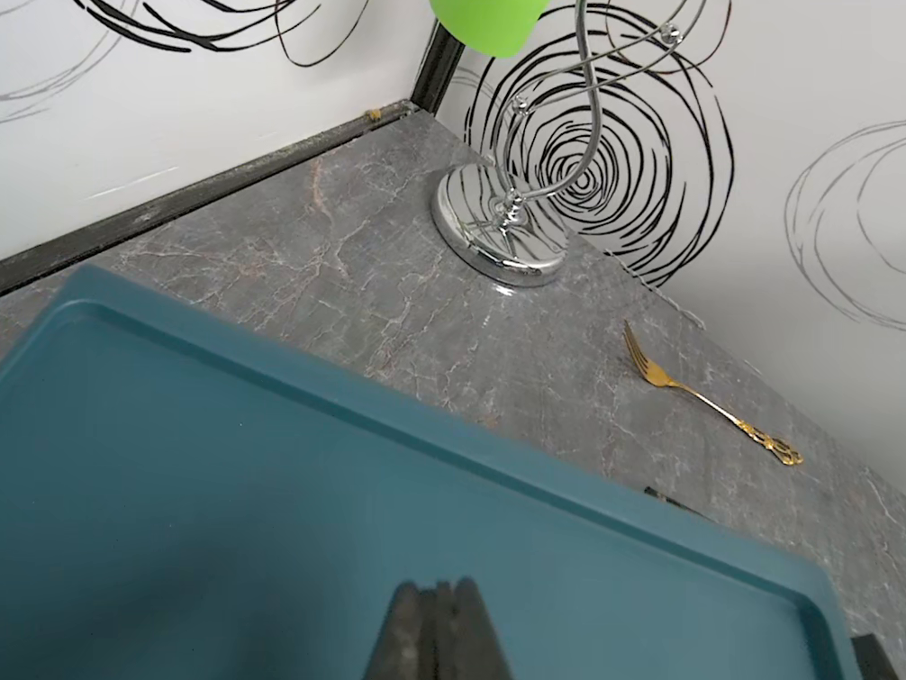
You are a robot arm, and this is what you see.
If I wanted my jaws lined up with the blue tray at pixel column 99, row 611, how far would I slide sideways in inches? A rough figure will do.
left by 2 in
